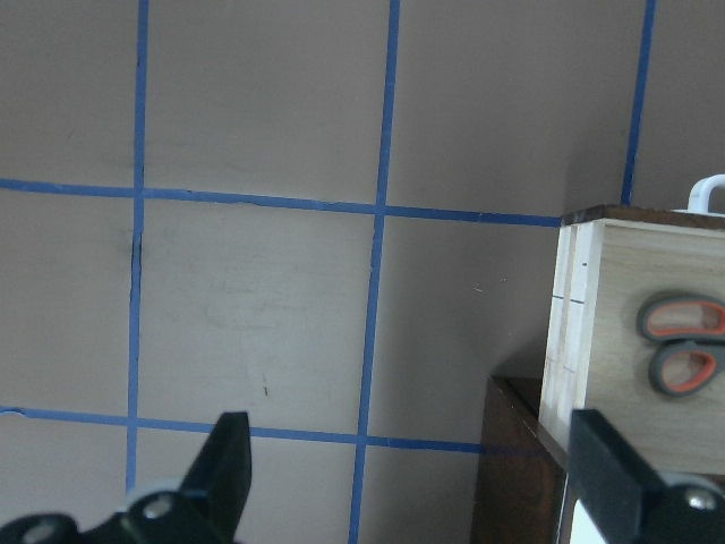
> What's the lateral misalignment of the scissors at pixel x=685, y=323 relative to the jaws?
Right: 23.2 centimeters.
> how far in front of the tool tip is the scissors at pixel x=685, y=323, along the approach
23.9 centimeters.
